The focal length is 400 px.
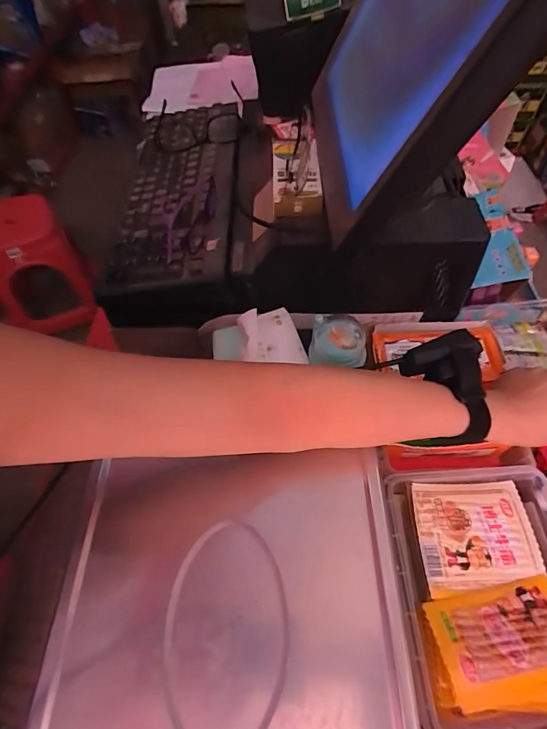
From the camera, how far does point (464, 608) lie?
0.326m

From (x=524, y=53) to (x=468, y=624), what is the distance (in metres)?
0.396

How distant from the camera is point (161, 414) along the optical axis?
0.242 metres

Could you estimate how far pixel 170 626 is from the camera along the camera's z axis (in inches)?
11.63

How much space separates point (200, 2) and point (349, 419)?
179.9 cm

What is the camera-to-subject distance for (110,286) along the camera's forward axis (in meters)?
0.461

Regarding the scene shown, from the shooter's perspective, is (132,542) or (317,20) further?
(317,20)

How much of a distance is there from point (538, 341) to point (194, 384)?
0.566m

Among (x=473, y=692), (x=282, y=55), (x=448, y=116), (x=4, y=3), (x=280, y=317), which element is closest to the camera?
(x=448, y=116)

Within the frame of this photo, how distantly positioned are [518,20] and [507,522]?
1.219 ft

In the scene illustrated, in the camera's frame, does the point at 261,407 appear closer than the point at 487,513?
Yes

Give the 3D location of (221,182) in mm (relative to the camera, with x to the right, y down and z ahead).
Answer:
(-70, -245, 539)

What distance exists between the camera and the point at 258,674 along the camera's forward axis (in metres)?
0.278

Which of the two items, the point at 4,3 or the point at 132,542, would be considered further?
the point at 4,3

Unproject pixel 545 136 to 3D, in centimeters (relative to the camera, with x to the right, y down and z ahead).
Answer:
(146.9, -123.0, 215.7)

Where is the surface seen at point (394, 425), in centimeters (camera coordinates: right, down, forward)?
(9.8, 4.9, 32.4)

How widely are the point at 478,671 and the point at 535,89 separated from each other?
2.803m

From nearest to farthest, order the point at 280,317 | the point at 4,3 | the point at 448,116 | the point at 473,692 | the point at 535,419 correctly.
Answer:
the point at 448,116 → the point at 473,692 → the point at 535,419 → the point at 280,317 → the point at 4,3

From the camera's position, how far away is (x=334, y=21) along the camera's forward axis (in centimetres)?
46.1

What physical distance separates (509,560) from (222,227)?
44.8 cm

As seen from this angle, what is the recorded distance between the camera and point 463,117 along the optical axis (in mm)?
260

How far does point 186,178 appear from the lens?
0.531 m

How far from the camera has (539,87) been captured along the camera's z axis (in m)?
2.137
